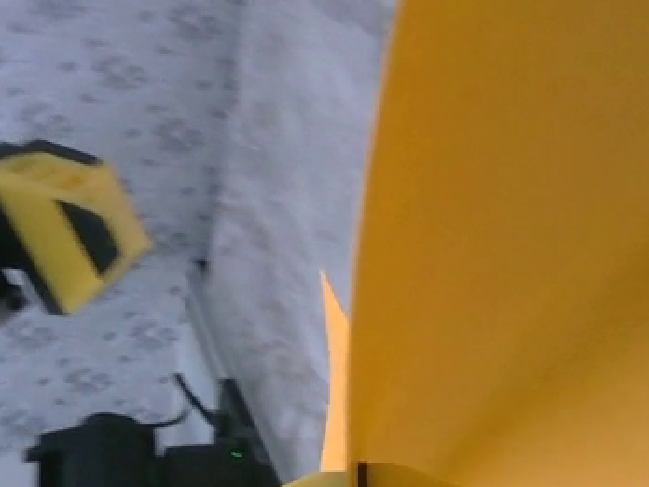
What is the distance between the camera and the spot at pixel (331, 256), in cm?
Approx. 44.3 cm
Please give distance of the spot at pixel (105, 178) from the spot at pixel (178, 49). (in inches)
Approx. 20.5 in
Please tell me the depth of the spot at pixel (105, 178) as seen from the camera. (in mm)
Approx. 236 mm
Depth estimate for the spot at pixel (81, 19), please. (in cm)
Approx. 68.4 cm
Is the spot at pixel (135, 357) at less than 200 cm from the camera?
Yep
